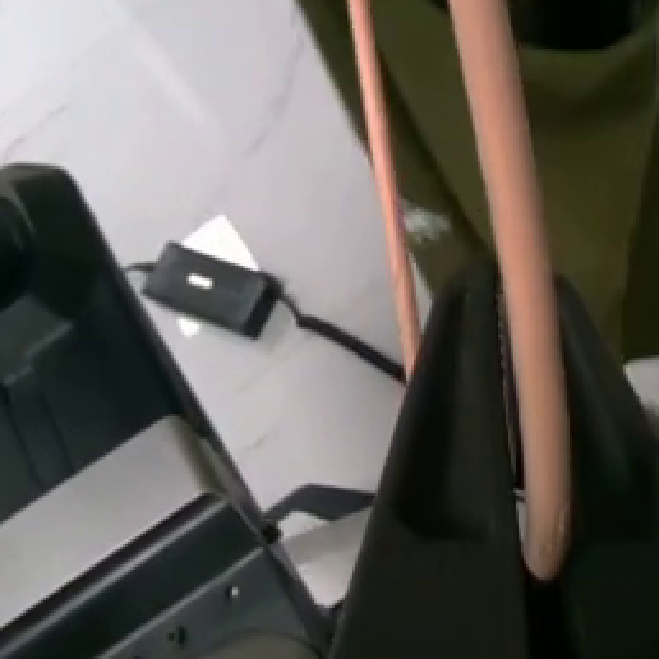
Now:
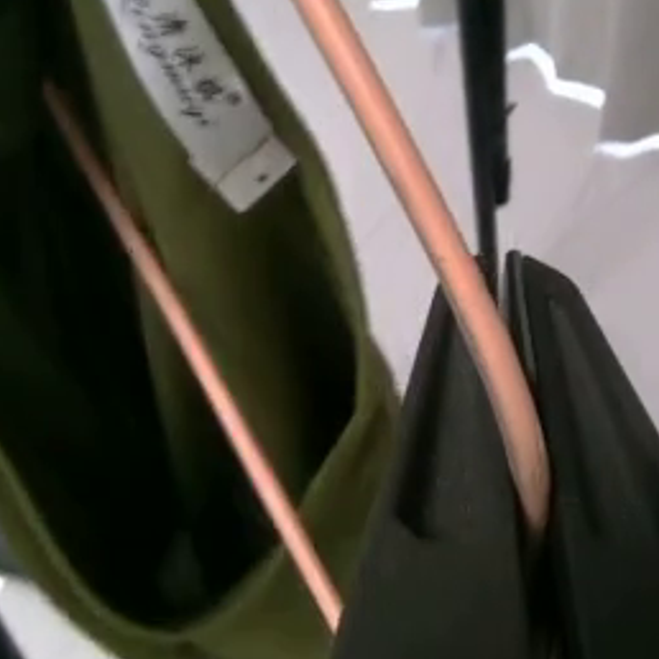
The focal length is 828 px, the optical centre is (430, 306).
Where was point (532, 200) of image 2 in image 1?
out of view
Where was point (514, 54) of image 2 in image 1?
out of view
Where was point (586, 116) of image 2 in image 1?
out of view
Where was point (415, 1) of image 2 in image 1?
out of view
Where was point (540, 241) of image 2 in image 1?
out of view
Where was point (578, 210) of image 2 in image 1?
out of view
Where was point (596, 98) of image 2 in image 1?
out of view
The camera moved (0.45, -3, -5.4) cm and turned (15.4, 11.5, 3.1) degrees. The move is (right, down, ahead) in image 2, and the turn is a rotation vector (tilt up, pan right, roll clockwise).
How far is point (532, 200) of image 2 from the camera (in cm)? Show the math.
In image 1: out of view, so can't triangulate
Estimated depth ≈ 156.4 cm
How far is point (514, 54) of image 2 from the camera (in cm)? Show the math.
In image 1: out of view, so can't triangulate
Estimated depth ≈ 180.2 cm
